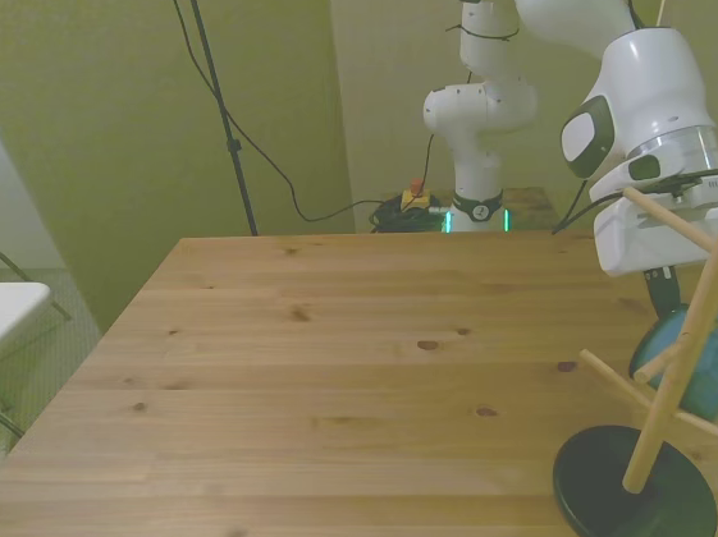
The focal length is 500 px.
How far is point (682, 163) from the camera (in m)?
0.475
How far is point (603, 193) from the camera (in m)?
0.503
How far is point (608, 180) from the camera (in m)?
0.491
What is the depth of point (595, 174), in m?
0.597
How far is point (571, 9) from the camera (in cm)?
64.3
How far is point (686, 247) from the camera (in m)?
0.480
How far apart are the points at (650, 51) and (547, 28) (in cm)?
20.8
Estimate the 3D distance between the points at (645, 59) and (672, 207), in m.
0.152
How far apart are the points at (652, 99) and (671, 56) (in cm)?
4.5
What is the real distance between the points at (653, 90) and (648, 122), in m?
0.031
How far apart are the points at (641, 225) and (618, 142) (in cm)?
11.7
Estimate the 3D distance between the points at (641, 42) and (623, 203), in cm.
17.5
